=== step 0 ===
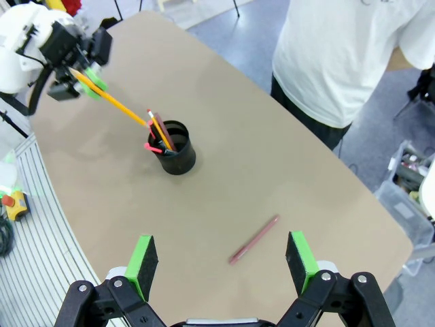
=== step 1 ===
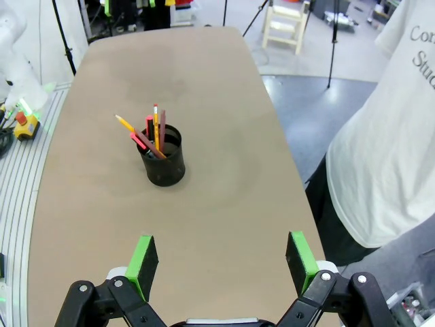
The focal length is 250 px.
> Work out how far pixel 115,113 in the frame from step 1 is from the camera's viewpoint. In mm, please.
It's about 601 millimeters away.
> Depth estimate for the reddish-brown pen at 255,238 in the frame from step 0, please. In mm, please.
Around 481 millimeters.
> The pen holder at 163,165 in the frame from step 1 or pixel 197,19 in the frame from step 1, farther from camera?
The more distant is pixel 197,19 in the frame from step 1.
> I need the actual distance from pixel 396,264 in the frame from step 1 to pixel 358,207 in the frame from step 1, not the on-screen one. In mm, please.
It comes to 1237 millimeters.
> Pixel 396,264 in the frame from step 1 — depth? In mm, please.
Close to 1263 millimeters.
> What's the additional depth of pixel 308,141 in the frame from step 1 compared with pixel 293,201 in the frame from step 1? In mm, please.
Roughly 1307 millimeters farther from the camera.
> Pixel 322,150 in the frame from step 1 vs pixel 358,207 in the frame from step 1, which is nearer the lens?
Should be pixel 358,207 in the frame from step 1.
